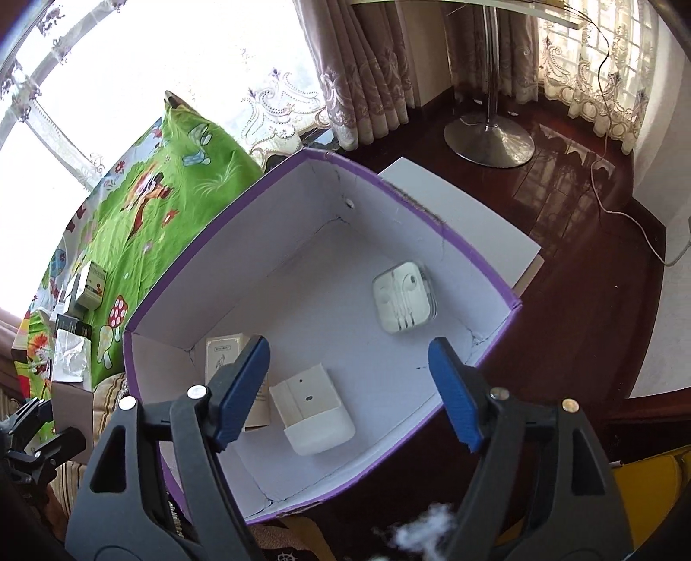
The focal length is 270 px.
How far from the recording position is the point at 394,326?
9.56 inches

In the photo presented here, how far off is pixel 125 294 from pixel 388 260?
13.68 inches

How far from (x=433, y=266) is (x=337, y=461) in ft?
0.676

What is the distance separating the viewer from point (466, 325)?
0.761ft

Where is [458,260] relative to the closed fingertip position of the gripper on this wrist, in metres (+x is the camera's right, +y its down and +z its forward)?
(0.074, -0.041, 0.043)

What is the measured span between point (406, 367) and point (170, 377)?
0.270 meters

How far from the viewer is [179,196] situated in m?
0.313

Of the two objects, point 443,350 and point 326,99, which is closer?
point 443,350

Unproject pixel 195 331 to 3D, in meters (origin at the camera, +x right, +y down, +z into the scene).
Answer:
(-0.201, 0.083, 0.298)

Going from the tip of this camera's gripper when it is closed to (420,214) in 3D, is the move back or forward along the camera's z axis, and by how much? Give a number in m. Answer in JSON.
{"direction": "forward", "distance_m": 0.051}

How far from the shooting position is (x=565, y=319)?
62.2 cm

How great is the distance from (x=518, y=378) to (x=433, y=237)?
2.241 ft

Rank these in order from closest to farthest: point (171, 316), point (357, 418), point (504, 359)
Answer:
point (357, 418) → point (171, 316) → point (504, 359)

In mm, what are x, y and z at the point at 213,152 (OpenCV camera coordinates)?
(-186, -159, 304)

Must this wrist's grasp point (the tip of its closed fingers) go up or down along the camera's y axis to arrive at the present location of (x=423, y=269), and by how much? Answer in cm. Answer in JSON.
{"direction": "up", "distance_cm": 3.5}

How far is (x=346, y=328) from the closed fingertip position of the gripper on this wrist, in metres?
0.144

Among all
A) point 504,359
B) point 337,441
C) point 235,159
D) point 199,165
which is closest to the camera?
point 337,441

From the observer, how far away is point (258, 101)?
0.787 metres

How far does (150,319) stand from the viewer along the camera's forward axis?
0.238 meters

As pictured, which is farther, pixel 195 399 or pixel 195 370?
pixel 195 370

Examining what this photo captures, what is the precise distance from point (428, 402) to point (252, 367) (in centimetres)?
18.2

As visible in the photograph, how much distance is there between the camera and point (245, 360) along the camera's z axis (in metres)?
0.089

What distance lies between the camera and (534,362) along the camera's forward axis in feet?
1.985

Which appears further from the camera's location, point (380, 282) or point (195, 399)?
point (380, 282)

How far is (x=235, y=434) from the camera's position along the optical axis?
0.067m

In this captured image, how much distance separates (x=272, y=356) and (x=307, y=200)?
0.181 metres

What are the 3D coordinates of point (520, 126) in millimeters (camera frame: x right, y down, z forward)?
(824, -683, 952)
